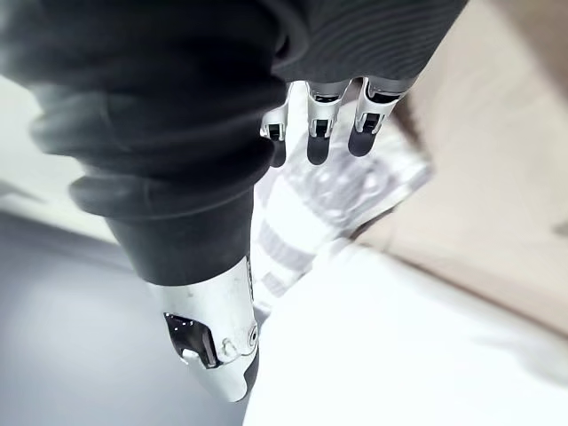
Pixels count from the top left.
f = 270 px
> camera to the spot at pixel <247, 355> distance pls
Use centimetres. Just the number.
8.5
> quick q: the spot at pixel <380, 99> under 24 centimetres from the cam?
yes
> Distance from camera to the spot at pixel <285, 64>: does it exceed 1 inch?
yes
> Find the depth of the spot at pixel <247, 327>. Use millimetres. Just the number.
85
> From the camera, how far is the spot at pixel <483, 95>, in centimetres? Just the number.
29.1
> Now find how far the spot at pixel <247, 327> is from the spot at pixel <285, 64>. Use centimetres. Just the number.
7.6
